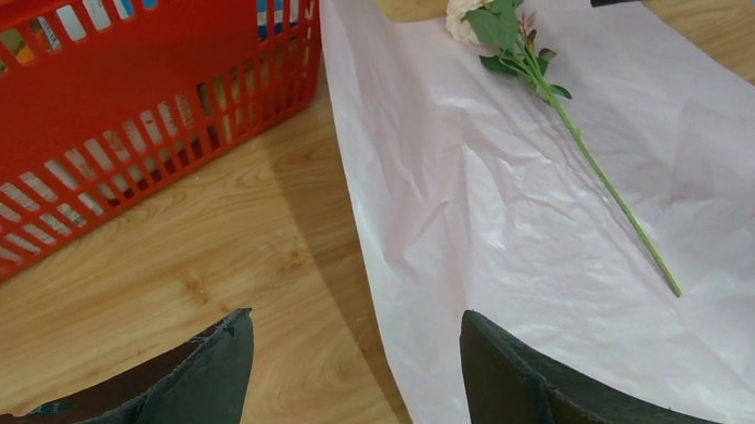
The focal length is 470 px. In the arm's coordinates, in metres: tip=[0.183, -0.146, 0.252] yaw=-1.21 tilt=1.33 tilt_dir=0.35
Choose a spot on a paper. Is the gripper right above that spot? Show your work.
Paper: pixel (496, 238)
Going straight down, the gripper lands at: (347, 418)
Offset right in the picture ~ 0.137 m
Offset up in the picture ~ 0.163 m
Picture right, in the arm's axes = (cos(yaw), sin(yaw)) = (cos(-1.21), sin(-1.21)) = (0.353, -0.936)
Picture up, in the arm's axes = (-sin(yaw), cos(yaw)) = (0.936, 0.353)
Move = offset right * picture right + offset up * picture up = 0.137 * (0.353, -0.936) + 0.163 * (0.936, 0.353) = (0.201, -0.071) m
Goal = tip + move = (0.183, -0.146) + (0.201, -0.071) = (0.384, -0.217) m
Length of the move = sqrt(0.201**2 + (-0.071)**2) = 0.213 m
Lined up (within 0.02 m)? 0.213 >= 0.02, so no
